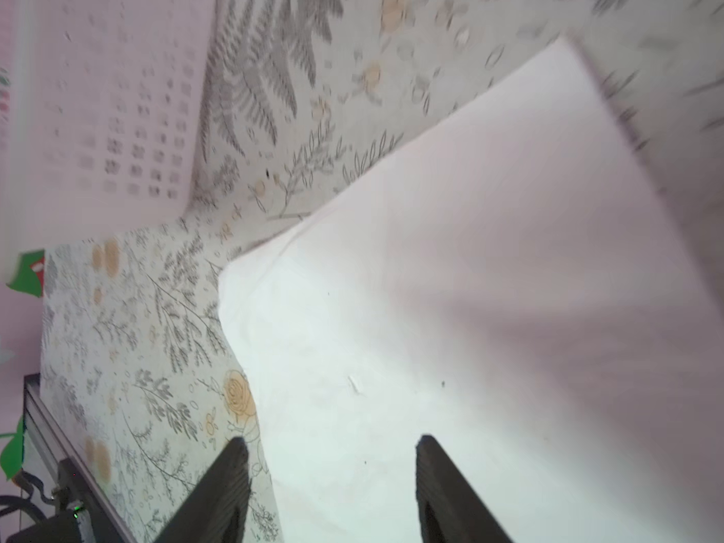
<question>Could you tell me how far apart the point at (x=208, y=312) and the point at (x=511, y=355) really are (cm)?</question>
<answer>Around 19.2 centimeters</answer>
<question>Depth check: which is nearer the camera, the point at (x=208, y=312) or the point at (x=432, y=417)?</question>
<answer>The point at (x=432, y=417)</answer>
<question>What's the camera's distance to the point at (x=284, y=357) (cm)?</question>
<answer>Around 19.1 centimeters</answer>
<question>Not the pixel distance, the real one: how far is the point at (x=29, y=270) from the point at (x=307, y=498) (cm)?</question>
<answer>Around 58.9 centimeters</answer>
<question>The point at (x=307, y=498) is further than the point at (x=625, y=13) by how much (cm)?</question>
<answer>Around 7.2 centimeters</answer>
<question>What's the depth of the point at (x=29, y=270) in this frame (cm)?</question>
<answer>Around 49.1 centimeters</answer>
